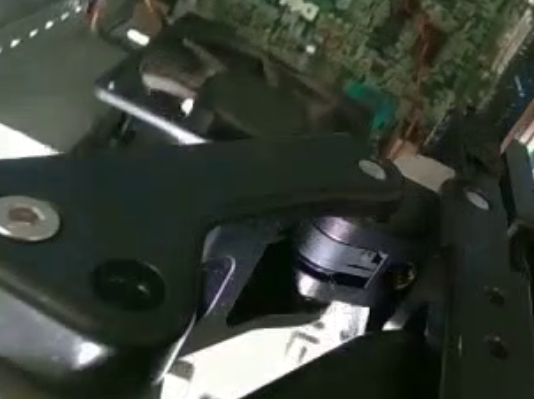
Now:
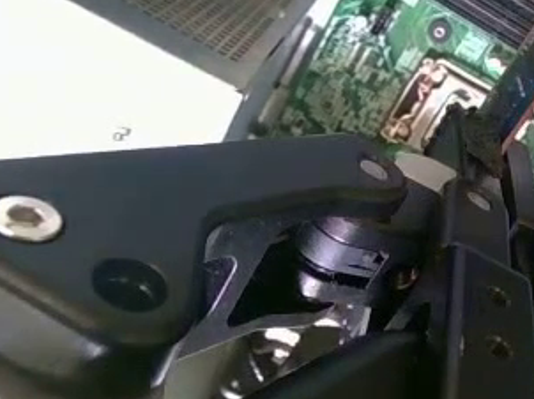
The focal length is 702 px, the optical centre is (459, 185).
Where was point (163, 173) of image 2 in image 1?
on the gripper
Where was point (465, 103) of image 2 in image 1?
out of view
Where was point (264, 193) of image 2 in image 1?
on the gripper
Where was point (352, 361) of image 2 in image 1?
on the gripper
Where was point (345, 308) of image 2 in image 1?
on the gripper
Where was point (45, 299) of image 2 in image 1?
on the gripper
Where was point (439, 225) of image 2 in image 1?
on the gripper
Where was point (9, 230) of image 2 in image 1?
on the gripper
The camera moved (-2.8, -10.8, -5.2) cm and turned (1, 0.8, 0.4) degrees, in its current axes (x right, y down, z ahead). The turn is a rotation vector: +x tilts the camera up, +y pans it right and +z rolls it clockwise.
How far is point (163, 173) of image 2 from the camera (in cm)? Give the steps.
Same point in image 1: it moves with the camera, so can't triangulate
Estimated depth: about 8.3 cm
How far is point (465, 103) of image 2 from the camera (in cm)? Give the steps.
Same point in image 1: out of view, so can't triangulate
Estimated depth: about 36.3 cm
